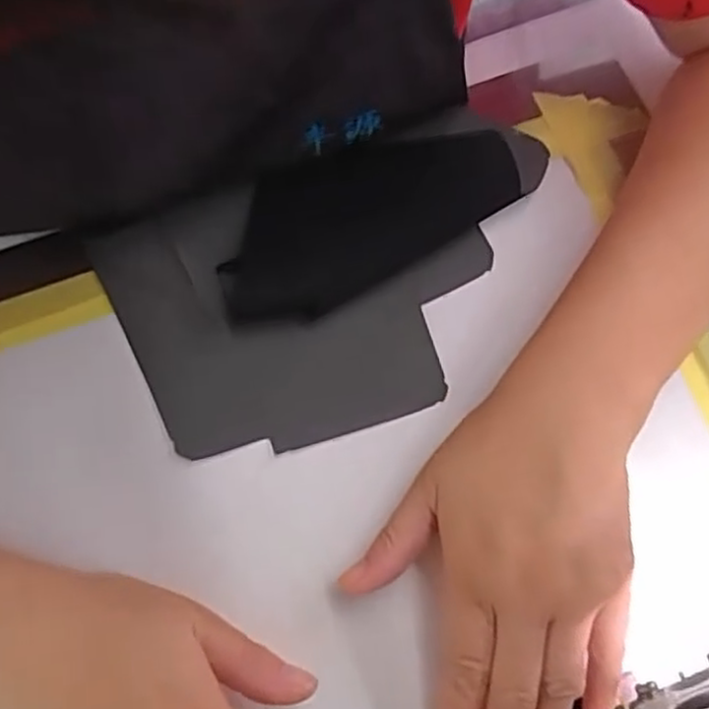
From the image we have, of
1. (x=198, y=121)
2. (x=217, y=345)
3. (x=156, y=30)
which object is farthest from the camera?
(x=217, y=345)

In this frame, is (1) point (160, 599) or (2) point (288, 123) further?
(2) point (288, 123)

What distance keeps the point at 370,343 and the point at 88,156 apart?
0.14 metres

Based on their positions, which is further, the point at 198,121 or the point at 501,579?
the point at 198,121

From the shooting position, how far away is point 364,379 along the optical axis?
1.087 ft

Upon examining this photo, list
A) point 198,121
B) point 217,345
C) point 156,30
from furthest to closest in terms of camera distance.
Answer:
point 217,345, point 198,121, point 156,30

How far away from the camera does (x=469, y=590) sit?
0.27m

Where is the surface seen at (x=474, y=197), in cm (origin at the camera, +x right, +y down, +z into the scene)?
(5.7, -7.5, 34.7)

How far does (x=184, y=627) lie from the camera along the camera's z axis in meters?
0.27

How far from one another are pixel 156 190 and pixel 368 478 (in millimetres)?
162

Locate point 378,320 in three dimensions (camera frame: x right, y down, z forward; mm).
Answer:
(11, -16, 339)

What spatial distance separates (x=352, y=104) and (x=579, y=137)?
0.12 m

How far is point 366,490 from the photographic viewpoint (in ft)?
1.03

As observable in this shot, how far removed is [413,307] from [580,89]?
159 millimetres

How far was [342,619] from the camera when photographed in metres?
0.30

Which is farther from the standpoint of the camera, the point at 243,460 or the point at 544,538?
the point at 243,460

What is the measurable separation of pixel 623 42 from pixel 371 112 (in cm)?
15.4

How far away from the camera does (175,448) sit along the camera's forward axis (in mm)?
319

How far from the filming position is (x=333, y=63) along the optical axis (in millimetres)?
289

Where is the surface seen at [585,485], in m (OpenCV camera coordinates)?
(0.086, 0.049, 0.268)

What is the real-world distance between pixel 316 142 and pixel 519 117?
0.359ft

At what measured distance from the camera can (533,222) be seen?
1.151ft

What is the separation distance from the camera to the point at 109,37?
10.20 inches
